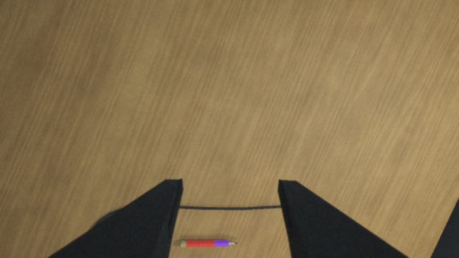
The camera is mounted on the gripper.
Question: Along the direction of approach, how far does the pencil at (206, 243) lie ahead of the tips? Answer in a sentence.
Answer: The approach-axis offset between the TCP and the pencil at (206, 243) is 20.0 centimetres.

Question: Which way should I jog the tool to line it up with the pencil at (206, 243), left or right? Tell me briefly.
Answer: The pencil at (206, 243) is positioned to the gripper's left.

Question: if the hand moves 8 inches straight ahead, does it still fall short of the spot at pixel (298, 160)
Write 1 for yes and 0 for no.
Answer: 1

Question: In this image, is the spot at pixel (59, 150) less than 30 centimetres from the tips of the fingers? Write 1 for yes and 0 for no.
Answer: 0

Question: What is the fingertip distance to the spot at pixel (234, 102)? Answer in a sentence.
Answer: The gap from the gripper tips to the spot at pixel (234, 102) is around 30.7 centimetres.

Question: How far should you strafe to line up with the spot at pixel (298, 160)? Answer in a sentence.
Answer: In the left-right direction, the spot at pixel (298, 160) is displaced from the claw by 11.1 centimetres right.

